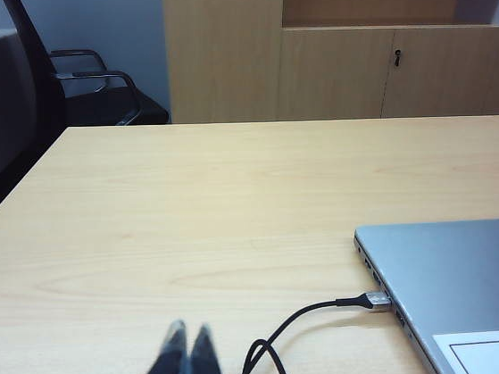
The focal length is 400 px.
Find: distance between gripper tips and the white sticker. 24 cm
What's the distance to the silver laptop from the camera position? 33 cm
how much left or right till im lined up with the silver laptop right: 18 cm
